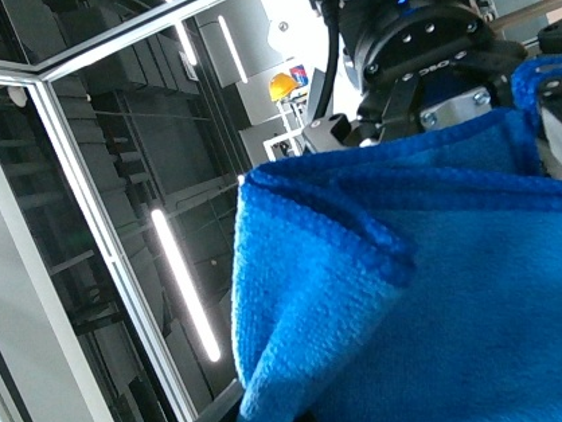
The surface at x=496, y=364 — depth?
137 mm
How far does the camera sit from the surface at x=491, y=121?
157 mm
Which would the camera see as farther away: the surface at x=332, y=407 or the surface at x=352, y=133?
the surface at x=352, y=133
